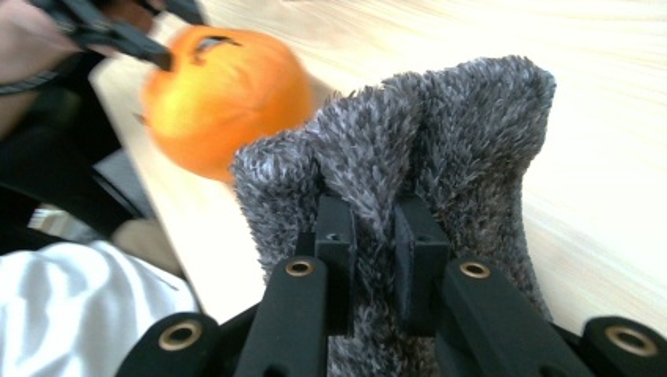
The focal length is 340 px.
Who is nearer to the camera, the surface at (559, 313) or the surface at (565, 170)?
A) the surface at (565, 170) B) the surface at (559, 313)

B

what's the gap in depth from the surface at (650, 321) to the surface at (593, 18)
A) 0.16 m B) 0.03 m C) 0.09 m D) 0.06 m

C

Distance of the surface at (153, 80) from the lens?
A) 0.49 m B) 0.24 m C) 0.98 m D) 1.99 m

B

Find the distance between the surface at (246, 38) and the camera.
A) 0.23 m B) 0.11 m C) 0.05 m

A

